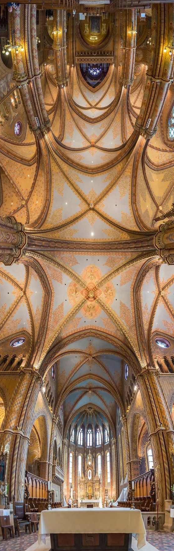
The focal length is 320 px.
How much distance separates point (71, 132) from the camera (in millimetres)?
17163

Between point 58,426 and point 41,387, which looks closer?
point 41,387

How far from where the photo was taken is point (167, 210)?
54.6 feet

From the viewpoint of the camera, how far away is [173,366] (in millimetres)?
16785

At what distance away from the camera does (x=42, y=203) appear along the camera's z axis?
1701 centimetres

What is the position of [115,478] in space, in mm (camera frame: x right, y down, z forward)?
(2366, 16661, 26454)

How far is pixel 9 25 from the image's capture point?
1023cm

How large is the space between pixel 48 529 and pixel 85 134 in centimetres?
1675

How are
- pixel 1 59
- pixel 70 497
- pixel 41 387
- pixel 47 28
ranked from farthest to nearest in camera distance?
1. pixel 70 497
2. pixel 41 387
3. pixel 47 28
4. pixel 1 59

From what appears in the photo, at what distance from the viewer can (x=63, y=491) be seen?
27833 mm

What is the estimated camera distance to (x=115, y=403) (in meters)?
27.9

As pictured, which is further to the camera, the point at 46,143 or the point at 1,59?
the point at 46,143

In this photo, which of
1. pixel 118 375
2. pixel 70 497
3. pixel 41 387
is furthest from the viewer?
pixel 70 497

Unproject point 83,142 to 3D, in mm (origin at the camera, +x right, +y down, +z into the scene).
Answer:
(-205, -7095, 17437)

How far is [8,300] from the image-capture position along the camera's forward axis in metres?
17.8

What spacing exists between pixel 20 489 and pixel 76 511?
9263mm

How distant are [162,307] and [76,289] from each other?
496 cm

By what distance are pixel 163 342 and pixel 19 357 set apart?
26.5 feet

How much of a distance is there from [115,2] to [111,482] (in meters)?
32.9

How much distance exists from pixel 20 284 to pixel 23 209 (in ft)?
13.0

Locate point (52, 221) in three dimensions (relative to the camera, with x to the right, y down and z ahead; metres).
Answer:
(-1.80, -2.88, 17.23)

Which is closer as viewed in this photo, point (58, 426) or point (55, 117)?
point (55, 117)

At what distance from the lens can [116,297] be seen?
18.0 m
